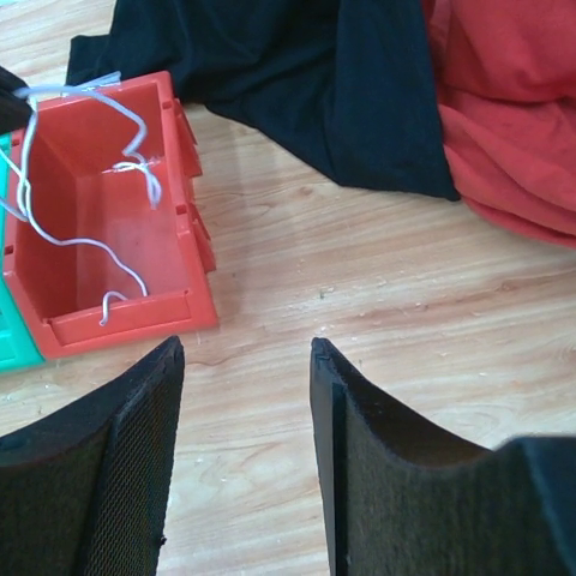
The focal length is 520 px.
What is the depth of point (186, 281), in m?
0.381
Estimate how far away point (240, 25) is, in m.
0.396
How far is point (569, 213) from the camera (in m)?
0.267
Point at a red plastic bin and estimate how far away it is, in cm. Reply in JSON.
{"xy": [88, 198], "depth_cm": 42.7}
